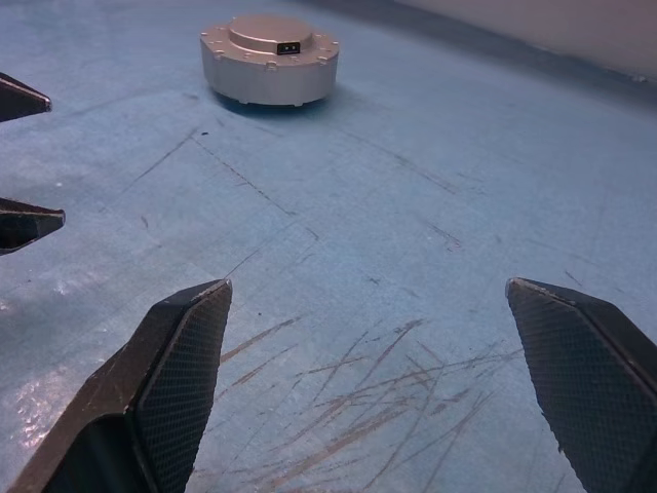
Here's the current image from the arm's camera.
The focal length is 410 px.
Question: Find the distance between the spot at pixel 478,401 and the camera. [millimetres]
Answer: I'd estimate 136 millimetres.

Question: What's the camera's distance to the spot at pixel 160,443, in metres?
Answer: Looks like 0.064 metres.

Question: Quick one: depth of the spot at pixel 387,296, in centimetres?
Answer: About 16.7 centimetres.

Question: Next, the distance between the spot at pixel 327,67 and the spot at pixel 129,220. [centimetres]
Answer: ~16.5 centimetres

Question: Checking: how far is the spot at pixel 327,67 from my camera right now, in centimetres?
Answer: Looks like 26.8 centimetres.

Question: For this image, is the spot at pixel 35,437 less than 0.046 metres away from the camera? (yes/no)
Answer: no

